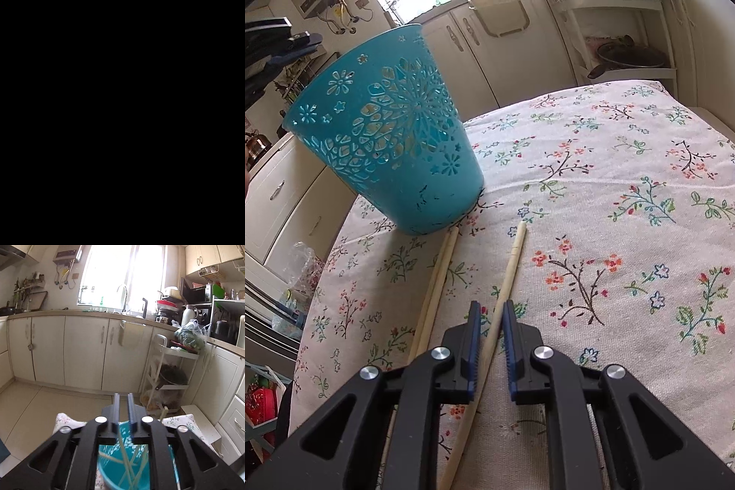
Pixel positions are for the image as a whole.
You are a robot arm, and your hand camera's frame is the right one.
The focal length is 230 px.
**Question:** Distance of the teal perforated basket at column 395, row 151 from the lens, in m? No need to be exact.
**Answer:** The depth is 0.13 m.

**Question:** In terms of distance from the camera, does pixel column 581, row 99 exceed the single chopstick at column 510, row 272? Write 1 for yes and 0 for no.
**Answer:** 1

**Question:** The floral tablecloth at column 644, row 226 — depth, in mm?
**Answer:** That's 120 mm.

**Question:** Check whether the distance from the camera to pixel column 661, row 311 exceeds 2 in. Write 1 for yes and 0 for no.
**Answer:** 1

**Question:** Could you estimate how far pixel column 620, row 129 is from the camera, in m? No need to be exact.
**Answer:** I'd say 0.18 m.

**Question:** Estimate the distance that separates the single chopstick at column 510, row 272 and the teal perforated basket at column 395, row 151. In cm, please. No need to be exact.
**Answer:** Approximately 11 cm.

